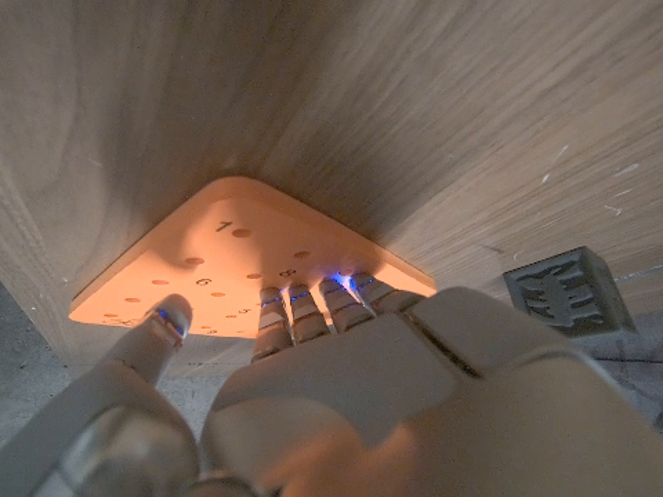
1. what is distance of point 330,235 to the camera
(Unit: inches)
4.1 in from the camera.
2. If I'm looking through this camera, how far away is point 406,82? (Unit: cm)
6.7 cm, roughly.
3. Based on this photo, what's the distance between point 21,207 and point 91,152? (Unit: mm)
Estimated: 38 mm.
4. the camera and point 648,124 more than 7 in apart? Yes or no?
No.
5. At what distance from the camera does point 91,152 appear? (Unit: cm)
Estimated at 7.3 cm.
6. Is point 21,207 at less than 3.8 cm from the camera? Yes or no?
No.
